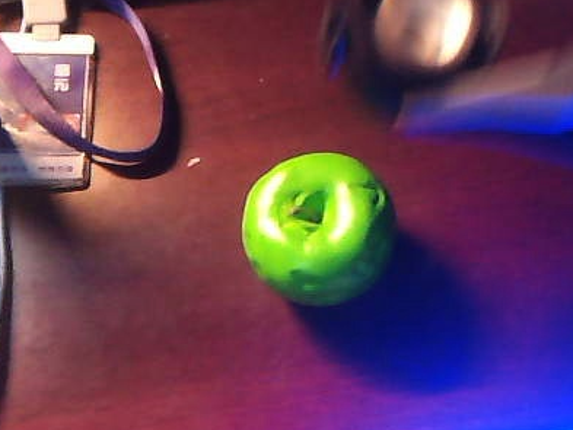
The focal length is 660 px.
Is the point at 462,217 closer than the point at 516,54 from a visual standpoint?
Yes

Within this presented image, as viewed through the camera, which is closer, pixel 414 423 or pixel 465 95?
pixel 465 95

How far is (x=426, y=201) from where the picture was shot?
0.401 metres

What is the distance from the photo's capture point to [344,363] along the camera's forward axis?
1.198ft

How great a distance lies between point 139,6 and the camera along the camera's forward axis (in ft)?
1.514

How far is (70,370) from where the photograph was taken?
0.370 metres

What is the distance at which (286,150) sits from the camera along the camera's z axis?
41.8cm

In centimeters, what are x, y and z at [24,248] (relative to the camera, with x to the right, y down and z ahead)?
(-14.8, 1.9, 39.8)

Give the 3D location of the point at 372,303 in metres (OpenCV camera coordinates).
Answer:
(0.049, 0.051, 0.378)

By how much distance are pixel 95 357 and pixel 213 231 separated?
3.70 inches

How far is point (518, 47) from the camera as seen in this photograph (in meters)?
0.443

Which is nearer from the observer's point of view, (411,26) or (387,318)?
(411,26)

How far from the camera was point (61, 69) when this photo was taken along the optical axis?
17.22 inches

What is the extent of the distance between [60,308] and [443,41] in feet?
0.844

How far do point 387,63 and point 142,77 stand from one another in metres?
0.238

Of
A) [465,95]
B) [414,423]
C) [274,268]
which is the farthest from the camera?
[414,423]

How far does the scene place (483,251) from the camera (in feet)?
1.271

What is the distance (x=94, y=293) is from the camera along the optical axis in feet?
1.267

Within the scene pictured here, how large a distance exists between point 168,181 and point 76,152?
0.056 m

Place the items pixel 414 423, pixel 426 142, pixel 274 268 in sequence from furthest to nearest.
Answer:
pixel 426 142, pixel 414 423, pixel 274 268

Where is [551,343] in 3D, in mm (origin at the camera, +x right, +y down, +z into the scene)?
(152, 74, 365)

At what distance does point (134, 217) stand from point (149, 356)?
83 mm

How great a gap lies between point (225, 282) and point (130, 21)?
0.188 m
